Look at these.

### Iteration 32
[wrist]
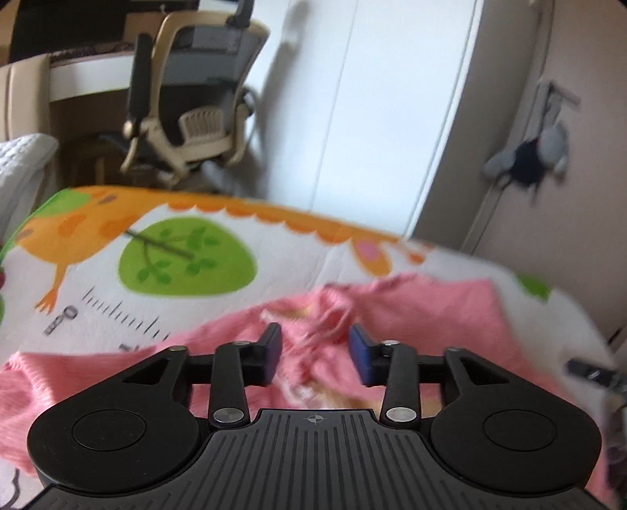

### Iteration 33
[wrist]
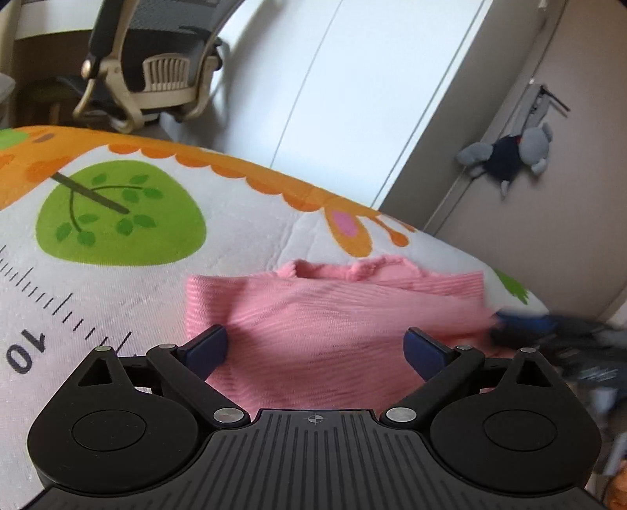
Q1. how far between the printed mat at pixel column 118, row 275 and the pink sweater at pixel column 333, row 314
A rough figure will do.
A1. The distance is about 14 cm.

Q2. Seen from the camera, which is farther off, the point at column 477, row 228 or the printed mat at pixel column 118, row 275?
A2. The point at column 477, row 228, it's more distant.

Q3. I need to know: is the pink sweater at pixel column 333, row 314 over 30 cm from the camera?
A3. No.

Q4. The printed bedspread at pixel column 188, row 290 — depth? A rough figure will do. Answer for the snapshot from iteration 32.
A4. Roughly 26 cm from the viewpoint.

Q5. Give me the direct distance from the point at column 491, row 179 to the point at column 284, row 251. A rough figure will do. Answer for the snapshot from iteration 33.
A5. It's about 98 cm.

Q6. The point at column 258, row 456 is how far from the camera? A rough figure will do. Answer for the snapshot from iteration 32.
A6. Roughly 5 cm from the viewpoint.

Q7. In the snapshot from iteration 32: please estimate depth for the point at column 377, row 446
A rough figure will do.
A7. Estimated at 5 cm.

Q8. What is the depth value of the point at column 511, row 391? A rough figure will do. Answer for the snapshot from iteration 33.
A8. About 6 cm.

